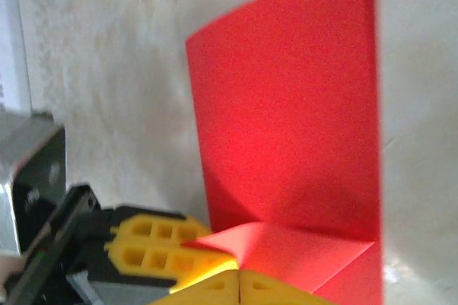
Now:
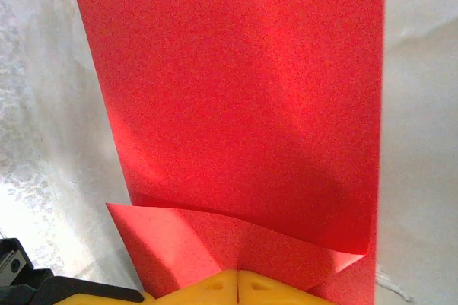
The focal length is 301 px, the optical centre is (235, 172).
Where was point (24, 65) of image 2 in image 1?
[102, 59]
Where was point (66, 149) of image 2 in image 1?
[132, 116]
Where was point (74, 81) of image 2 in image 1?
[148, 58]
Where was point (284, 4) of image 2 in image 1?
out of view
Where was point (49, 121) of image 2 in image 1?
[118, 97]
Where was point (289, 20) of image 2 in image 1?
out of view
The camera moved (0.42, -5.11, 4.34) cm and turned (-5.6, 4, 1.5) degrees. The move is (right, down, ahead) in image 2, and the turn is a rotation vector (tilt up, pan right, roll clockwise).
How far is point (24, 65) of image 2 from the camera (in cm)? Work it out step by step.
Same point in image 1: (102, 59)
Lens distortion: small
Corrected for the turn = (102, 59) rotated by (5.6, -4, -1.5) degrees = (66, 23)
Parallax in x = 66 - 24 = 42 px
Pixels from centre = 66 - 235 = -169 px
Depth = (focal length * move right - pixels from centre * move ahead) / parallax = (301 * 0.42 - (-169) * 4.34) / 42 = (126.42 - (-733.46)) / 42 = 859.88 / 42 = 20.5 cm
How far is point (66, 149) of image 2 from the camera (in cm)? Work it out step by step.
Same point in image 1: (132, 116)
Lens distortion: small
Corrected for the turn = (132, 116) rotated by (5.6, -4, -1.5) degrees = (103, 86)
Parallax in y = 86 - 149 = -63 px
Pixels from centre = 86 - 172 = -86 px
Depth = (focal length * move down - pixels from centre * move ahead) / parallax = (301 * (-5.11) - (-86) * 4.34) / (-63) = (-1538.11 - (-373.24)) / (-63) = -1164.87 / (-63) = 18.5 cm
